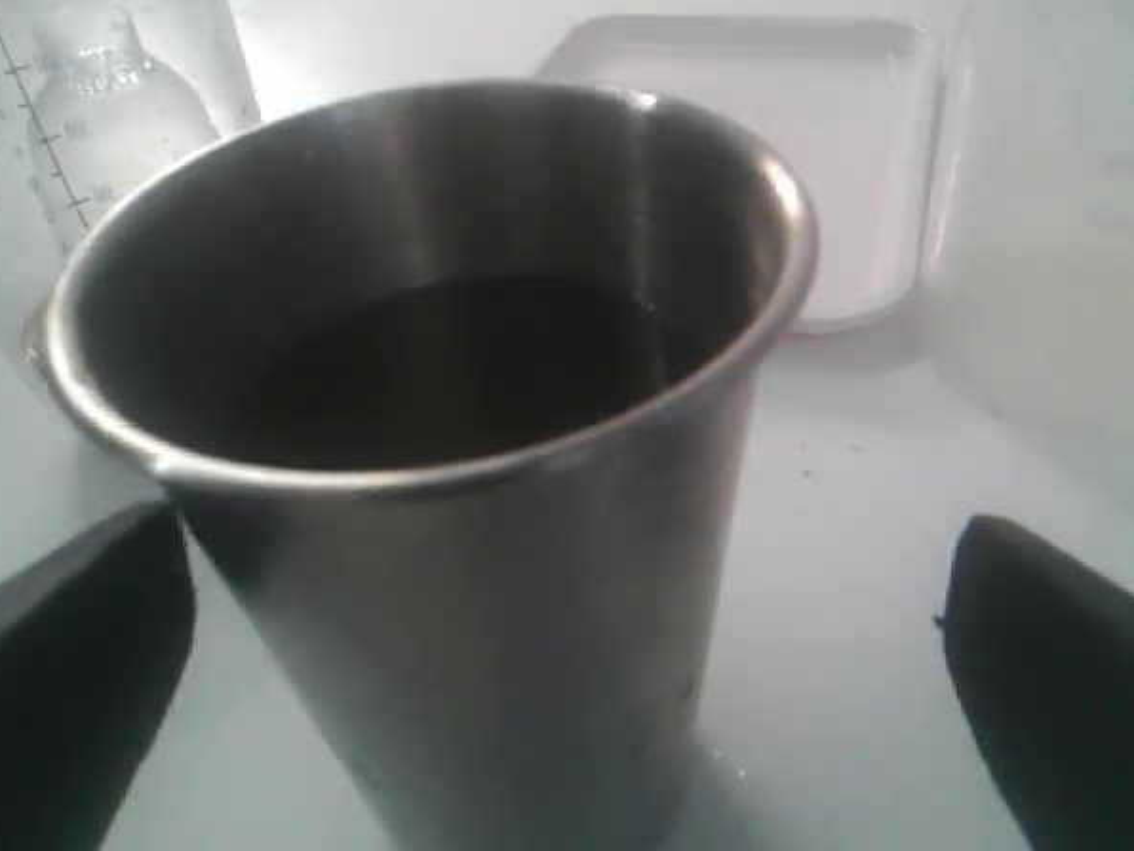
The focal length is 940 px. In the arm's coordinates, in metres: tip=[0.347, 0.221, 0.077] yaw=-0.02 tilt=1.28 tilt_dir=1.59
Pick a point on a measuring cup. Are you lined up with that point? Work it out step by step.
Measuring cup: pixel (101, 69)
Going straight down, the gripper lands at: (592, 754)
Offset right in the image ≈ -0.102 m
Offset up in the image ≈ 0.131 m
Image right, in the arm's axes = (cos(yaw), sin(yaw)) = (cos(-0.02), sin(-0.02)) = (1.000, -0.020)
Image up, in the arm's axes = (-sin(yaw), cos(yaw)) = (0.020, 1.000)
Move = offset right × image right + offset up × image up = -0.102 × (1.000, -0.020) + 0.131 × (0.020, 1.000) = (-0.099, 0.133) m
New position = tip + move = (0.347, 0.221) + (-0.099, 0.133) = (0.248, 0.354) m
Distance to move = √((-0.099)² + 0.133²) = 0.166 m
Lined up (within 0.02 m)? 0.166 ≥ 0.02, so no
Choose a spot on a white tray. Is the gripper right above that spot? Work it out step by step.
White tray: pixel (838, 90)
Going straight down, the gripper lands at: (592, 754)
Offset right in the image ≈ 0.119 m
Offset up in the image ≈ 0.340 m
Image right, in the arm's axes = (cos(yaw), sin(yaw)) = (cos(-0.02), sin(-0.02)) = (1.000, -0.020)
Image up, in the arm's axes = (-sin(yaw), cos(yaw)) = (0.020, 1.000)
Move = offset right × image right + offset up × image up = 0.119 × (1.000, -0.020) + 0.340 × (0.020, 1.000) = (0.126, 0.338) m
New position = tip + move = (0.347, 0.221) + (0.126, 0.338) = (0.473, 0.559) m
Distance to move = √(0.126² + 0.338²) = 0.361 m
Lined up (within 0.02 m)? 0.361 ≥ 0.02, so no
